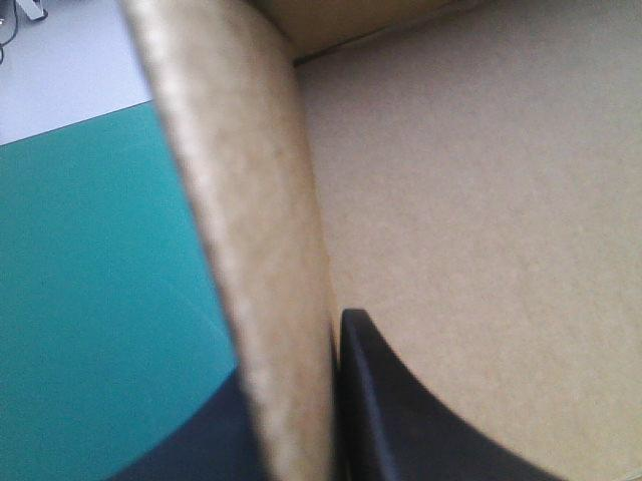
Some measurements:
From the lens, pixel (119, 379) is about 41.3 centimetres away.
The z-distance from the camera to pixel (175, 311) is 43.4 centimetres.
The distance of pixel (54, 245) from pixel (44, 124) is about 15.3 centimetres.
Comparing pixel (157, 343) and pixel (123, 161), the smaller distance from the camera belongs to pixel (157, 343).
